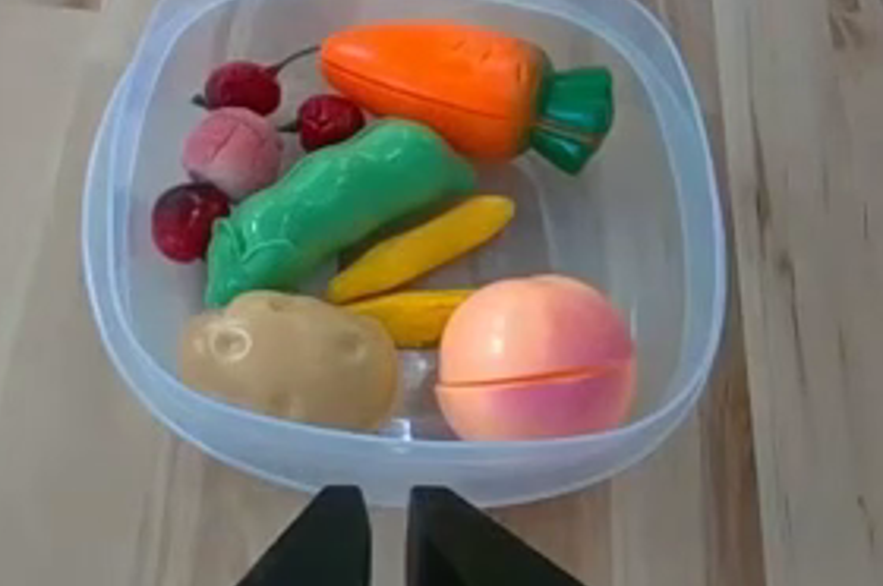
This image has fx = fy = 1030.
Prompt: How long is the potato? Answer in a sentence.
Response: The object referred to as the potato is roughly 6.0 centimetres long.

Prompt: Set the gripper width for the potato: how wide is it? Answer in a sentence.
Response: To grasp the potato, the gripper must open about 3.2 centimetres.

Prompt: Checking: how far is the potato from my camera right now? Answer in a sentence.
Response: The image puts the potato at a depth of 27.1 centimetres.

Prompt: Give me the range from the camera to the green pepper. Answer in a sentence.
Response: The green pepper sits 29.5 centimetres from the camera.

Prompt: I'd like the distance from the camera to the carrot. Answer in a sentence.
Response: The carrot is at a depth of 30.5 centimetres.

